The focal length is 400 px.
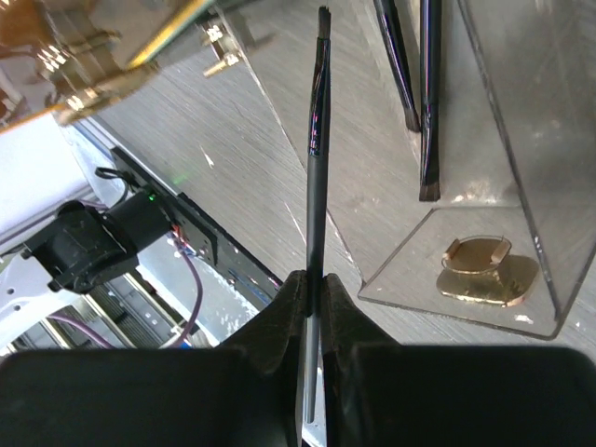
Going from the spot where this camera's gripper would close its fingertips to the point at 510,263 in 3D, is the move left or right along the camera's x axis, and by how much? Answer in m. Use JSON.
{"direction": "right", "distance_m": 0.073}

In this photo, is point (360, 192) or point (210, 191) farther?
point (210, 191)

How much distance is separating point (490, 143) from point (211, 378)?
0.165m

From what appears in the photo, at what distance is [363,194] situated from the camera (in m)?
0.244

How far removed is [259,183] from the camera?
329 mm

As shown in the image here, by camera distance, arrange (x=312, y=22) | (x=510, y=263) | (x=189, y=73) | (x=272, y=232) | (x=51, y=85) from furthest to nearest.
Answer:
(x=272, y=232)
(x=189, y=73)
(x=312, y=22)
(x=510, y=263)
(x=51, y=85)

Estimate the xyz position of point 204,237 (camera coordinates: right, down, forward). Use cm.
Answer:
(-10.9, 1.7, 48.1)

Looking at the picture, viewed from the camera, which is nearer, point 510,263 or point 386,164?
point 510,263

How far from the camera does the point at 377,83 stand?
0.616ft

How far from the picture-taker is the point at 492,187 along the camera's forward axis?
17.6 centimetres

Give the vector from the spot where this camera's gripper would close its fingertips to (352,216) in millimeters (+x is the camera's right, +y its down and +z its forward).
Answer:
(31, -25, 116)

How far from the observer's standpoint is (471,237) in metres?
0.165

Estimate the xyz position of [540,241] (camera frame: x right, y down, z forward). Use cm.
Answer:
(6.2, 0.5, 9.9)

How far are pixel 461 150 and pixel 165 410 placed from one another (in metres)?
0.174

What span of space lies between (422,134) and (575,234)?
74 millimetres

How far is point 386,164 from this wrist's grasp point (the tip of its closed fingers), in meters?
0.094

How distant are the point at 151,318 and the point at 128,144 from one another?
10.610ft

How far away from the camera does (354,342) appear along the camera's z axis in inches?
3.18

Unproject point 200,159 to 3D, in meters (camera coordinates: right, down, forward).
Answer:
(-0.090, -0.059, 0.382)

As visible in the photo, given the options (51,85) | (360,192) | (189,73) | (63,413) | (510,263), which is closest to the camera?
(63,413)

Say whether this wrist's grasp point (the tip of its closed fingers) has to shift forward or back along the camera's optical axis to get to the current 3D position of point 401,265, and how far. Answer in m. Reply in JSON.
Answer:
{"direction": "forward", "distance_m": 0.020}

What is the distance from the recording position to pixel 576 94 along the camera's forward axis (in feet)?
0.430

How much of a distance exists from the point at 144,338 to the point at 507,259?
142.86 inches

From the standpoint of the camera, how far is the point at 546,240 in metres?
0.102

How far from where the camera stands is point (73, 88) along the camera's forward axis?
0.110 meters

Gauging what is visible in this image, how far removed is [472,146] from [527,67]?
1.60 inches

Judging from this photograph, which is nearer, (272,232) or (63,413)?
(63,413)
